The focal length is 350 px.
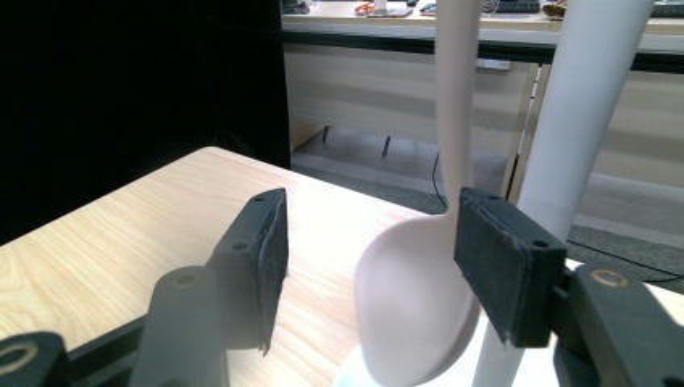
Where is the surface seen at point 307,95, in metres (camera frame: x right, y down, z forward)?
(-0.169, -0.482, 1.741)

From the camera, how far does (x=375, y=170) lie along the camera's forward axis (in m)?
1.847

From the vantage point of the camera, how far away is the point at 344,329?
322 mm

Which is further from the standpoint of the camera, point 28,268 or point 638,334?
point 28,268

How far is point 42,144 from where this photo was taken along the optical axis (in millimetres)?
1024

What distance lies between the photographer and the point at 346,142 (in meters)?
2.127

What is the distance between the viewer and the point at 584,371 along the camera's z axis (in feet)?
0.205

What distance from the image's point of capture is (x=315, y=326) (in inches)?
12.82

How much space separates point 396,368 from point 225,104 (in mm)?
1524

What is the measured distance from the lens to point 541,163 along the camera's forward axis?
0.117 meters

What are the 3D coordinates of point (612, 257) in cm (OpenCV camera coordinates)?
(99.0, 23.5, 127.2)

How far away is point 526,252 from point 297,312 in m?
0.299

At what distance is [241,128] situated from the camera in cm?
155.1

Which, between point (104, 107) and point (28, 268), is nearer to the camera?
point (28, 268)

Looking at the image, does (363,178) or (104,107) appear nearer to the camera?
(104,107)

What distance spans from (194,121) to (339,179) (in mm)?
727

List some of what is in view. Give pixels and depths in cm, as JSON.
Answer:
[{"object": "rack pole", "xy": [581, 113], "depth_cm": 10.2}, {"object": "spoon", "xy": [420, 297], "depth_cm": 16.8}]

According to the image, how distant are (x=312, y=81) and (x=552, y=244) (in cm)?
170.7
